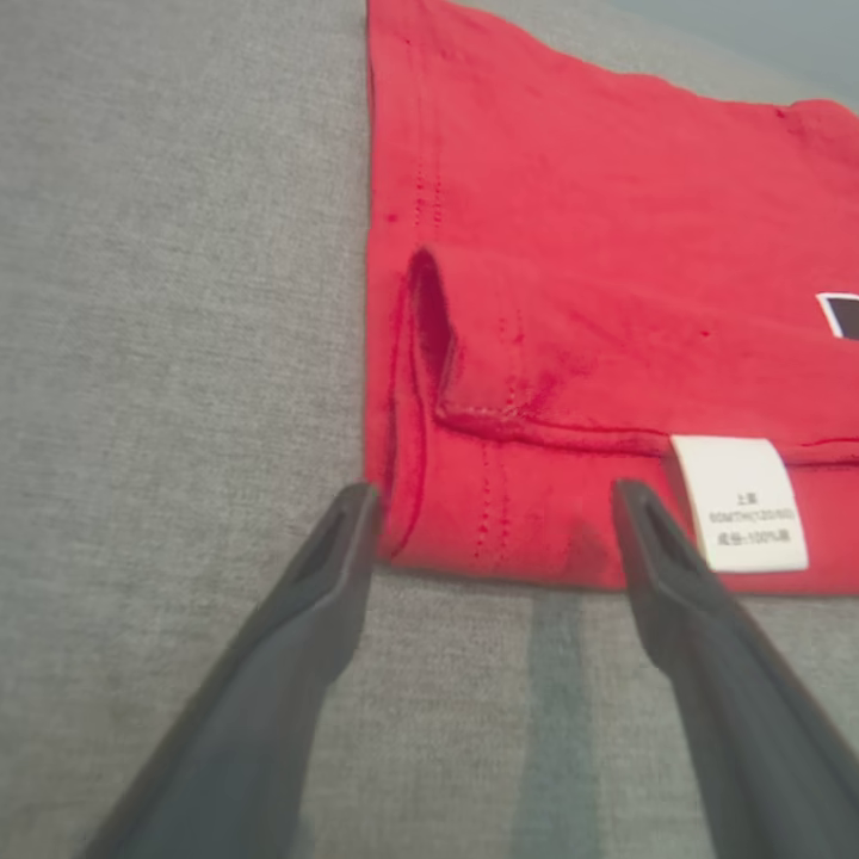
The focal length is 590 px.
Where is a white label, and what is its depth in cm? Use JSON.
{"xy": [739, 504], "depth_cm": 12.8}
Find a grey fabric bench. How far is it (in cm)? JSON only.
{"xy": [41, 357], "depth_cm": 11.0}
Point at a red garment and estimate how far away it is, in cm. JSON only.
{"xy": [648, 238], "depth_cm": 17.8}
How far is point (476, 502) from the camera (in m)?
0.113
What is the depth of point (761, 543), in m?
0.126
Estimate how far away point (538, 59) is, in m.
0.211
